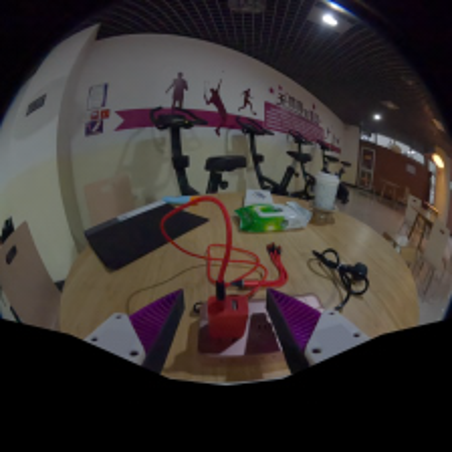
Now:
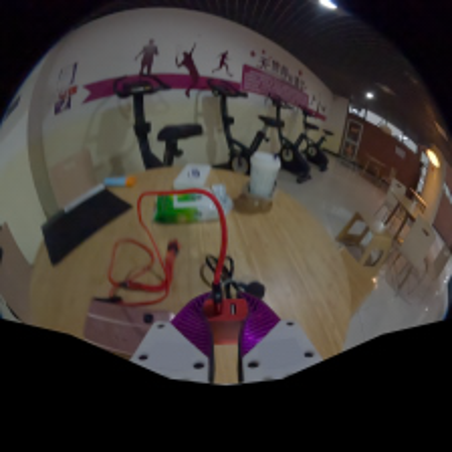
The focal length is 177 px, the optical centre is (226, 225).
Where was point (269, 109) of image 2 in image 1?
[291, 146]
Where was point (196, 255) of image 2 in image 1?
[297, 254]
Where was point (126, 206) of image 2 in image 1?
[200, 219]
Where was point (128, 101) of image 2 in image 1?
[162, 134]
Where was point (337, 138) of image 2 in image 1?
[354, 168]
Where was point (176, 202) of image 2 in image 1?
[261, 213]
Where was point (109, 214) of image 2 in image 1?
[184, 224]
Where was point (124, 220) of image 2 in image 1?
[204, 230]
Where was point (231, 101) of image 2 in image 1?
[258, 139]
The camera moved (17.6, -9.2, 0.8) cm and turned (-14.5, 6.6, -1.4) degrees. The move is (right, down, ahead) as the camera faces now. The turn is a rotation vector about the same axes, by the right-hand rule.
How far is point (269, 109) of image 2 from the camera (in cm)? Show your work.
Match in image 1: (291, 146)
Lens distortion: too large to triangulate
Depth by eye ≈ 271.5 cm
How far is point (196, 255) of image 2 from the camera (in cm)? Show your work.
Match in image 1: (297, 254)
Lens distortion: too large to triangulate
Depth by eye ≈ 37.4 cm
